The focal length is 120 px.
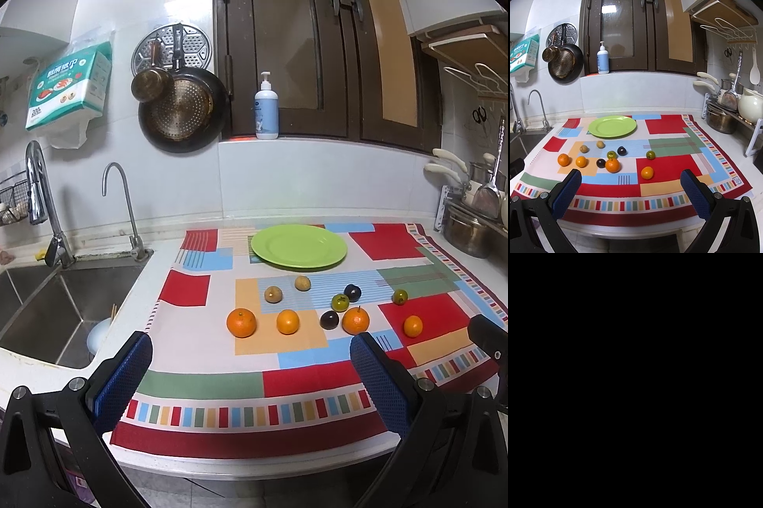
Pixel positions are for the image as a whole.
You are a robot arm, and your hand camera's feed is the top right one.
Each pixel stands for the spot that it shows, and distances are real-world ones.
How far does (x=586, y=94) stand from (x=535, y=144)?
39.2cm

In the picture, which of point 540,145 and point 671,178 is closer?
point 671,178

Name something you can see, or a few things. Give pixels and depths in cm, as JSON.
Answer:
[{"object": "stem", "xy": [612, 159], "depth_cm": 30.2}, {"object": "empty green plate", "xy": [612, 126], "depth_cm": 55.4}, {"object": "steel pot", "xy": [720, 121], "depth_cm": 49.6}]

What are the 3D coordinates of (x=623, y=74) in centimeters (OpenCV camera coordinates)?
(-6.1, -26.4, 56.5)

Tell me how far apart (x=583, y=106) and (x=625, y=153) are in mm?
414

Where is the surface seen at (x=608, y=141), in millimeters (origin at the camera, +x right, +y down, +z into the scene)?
(-109, 56, 446)

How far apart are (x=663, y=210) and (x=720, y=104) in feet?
1.83

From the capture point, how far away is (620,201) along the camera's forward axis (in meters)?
0.22

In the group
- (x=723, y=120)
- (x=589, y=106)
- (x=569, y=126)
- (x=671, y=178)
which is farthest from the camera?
(x=589, y=106)

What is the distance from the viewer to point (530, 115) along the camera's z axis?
23.56 inches

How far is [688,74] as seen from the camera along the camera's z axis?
63.7cm

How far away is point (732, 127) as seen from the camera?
47.7 cm

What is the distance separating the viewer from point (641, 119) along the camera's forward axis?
0.63 meters

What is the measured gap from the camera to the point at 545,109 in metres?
0.60

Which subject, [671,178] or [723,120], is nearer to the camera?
[671,178]

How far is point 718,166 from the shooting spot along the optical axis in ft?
1.00

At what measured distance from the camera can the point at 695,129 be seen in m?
0.53

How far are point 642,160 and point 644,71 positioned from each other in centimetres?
49.8
